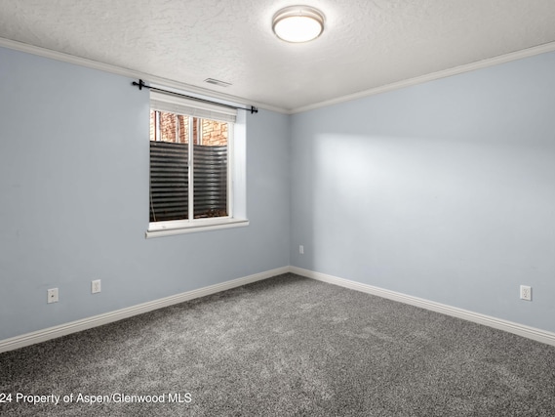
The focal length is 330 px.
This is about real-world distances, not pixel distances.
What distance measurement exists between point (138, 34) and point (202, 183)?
1903mm

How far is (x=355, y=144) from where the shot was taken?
3862 millimetres

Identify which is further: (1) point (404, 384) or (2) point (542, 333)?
(2) point (542, 333)

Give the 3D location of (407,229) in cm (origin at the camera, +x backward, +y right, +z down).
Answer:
(-343, 138, 23)

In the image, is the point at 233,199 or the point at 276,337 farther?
the point at 233,199

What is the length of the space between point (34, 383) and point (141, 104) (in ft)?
7.88

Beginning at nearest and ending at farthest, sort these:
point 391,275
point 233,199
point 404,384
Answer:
point 404,384
point 391,275
point 233,199

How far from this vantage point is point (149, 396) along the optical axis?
1.99 meters

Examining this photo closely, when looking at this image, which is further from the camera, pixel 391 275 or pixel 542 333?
pixel 391 275

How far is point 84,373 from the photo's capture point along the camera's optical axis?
2.25 m

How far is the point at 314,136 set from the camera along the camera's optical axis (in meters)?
4.31

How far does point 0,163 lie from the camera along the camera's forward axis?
252cm

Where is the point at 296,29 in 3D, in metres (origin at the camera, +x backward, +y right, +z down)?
(-2.16, 0.12, -1.18)

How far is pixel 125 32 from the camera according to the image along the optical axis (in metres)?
2.38

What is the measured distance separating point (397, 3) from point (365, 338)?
2421 mm

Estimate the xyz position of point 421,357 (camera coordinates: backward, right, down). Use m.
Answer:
(-2.36, 1.06, 1.09)

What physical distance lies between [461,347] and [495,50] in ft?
7.83

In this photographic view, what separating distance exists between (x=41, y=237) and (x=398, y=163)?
337 centimetres

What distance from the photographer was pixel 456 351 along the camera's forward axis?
8.05 feet

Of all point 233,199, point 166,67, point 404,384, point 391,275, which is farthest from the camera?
point 233,199

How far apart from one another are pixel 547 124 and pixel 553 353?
1.76 metres

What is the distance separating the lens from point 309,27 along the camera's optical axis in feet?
7.05

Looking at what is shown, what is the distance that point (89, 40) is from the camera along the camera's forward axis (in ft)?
8.23
